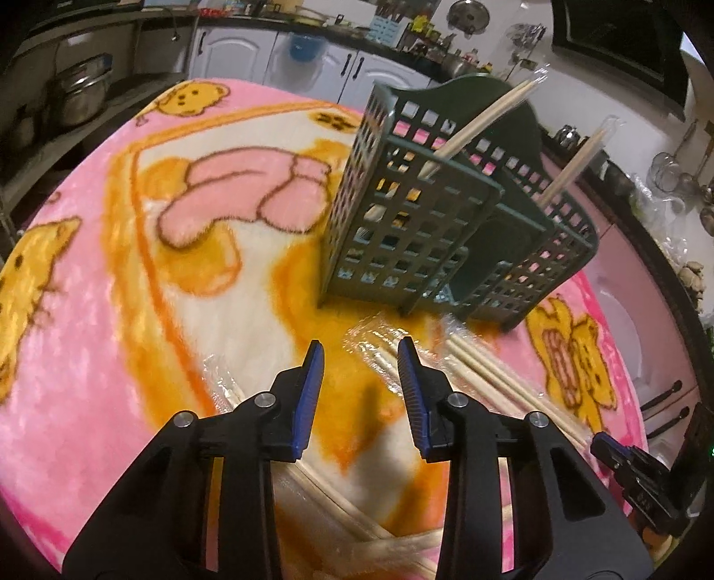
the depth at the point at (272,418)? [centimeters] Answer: approximately 7.2 cm
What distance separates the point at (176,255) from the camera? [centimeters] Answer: approximately 15.0 cm
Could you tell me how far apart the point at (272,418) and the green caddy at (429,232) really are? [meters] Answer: approximately 0.112 m
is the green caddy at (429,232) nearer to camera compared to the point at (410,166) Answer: no
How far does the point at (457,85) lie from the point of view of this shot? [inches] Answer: approximately 5.2 in
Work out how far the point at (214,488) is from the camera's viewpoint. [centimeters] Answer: approximately 8.5 cm
